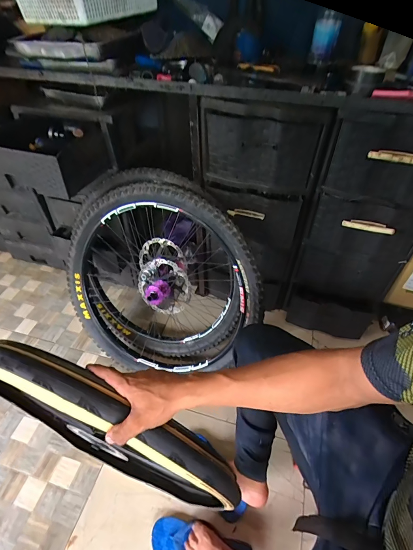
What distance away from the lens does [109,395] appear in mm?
465

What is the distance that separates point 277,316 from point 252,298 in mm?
472

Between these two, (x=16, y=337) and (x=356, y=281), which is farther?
(x=16, y=337)

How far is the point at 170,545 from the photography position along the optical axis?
794 mm

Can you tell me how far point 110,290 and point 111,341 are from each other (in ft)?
1.090

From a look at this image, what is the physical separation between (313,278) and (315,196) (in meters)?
0.341

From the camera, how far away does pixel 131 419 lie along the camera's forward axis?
43.0 cm

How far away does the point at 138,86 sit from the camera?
759mm

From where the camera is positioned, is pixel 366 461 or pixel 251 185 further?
pixel 251 185

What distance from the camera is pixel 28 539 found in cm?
83.7

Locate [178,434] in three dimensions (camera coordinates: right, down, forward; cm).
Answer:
(-4.4, 25.4, 48.7)

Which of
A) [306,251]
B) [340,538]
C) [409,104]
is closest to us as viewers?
[340,538]

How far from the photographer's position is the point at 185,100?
2.541 feet

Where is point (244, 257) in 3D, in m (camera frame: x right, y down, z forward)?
(0.105, -0.050, 0.818)

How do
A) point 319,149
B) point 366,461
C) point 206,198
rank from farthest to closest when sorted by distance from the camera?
point 206,198, point 319,149, point 366,461

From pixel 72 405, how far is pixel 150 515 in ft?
2.030

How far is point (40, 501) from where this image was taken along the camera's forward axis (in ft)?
2.911

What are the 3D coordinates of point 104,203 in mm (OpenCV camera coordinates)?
(-311, -220, 906)

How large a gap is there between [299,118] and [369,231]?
390mm

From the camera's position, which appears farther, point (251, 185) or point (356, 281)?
point (356, 281)

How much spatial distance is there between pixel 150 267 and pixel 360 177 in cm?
69.1

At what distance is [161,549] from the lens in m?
0.788

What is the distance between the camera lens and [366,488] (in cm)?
44.4
